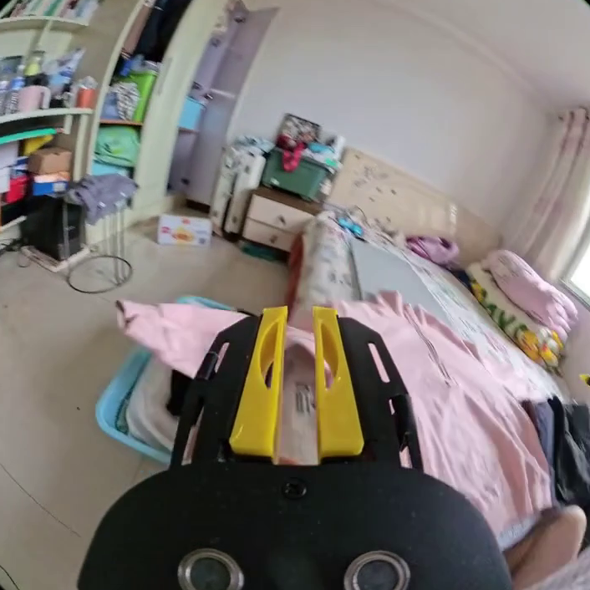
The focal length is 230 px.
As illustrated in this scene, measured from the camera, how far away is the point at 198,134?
6.206 feet

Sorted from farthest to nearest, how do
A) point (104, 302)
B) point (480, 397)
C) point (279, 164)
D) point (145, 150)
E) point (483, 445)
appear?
point (279, 164), point (145, 150), point (104, 302), point (480, 397), point (483, 445)

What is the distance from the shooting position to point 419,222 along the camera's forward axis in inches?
81.51

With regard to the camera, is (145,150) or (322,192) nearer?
(145,150)

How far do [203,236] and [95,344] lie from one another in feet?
3.770

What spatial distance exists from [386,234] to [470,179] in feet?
3.955

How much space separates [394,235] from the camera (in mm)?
1846

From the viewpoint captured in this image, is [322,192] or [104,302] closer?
[104,302]

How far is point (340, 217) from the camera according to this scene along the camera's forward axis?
1.777 m

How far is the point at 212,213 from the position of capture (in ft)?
6.092

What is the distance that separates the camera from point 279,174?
1.817m

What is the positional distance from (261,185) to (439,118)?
5.961 feet

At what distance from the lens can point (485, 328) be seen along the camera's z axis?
1.095m

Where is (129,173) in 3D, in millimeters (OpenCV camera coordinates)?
(-1244, -919, 1382)

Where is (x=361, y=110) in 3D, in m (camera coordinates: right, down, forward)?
(0.589, -1.686, 1.712)

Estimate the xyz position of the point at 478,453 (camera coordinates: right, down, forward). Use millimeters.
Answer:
(409, 351, 350)

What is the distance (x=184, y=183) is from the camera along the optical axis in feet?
7.048

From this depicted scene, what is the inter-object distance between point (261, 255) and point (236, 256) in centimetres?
21.8

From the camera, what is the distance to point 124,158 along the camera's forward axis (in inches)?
48.97

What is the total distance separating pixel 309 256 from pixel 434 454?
3.224 ft

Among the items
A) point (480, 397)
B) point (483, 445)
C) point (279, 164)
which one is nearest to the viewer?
point (483, 445)

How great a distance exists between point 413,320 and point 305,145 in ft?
5.521

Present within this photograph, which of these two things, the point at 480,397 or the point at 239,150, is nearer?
the point at 480,397
